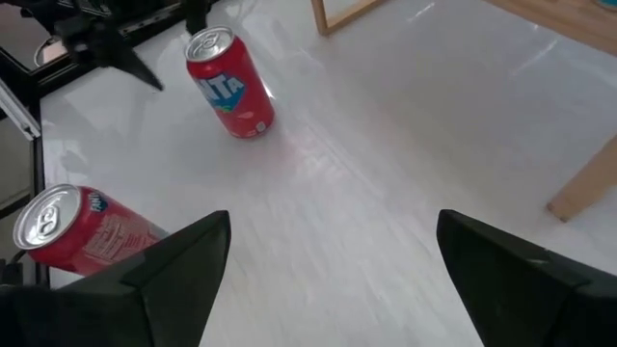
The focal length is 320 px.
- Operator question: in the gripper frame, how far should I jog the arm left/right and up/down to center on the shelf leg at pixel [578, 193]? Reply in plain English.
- Aligning the claw with the shelf leg at pixel [578, 193] in the tool frame takes 20.4 cm right and 4.6 cm down.
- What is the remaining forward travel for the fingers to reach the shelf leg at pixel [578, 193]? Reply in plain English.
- The remaining forward travel before the fingers are even with the shelf leg at pixel [578, 193] is 13.0 cm.
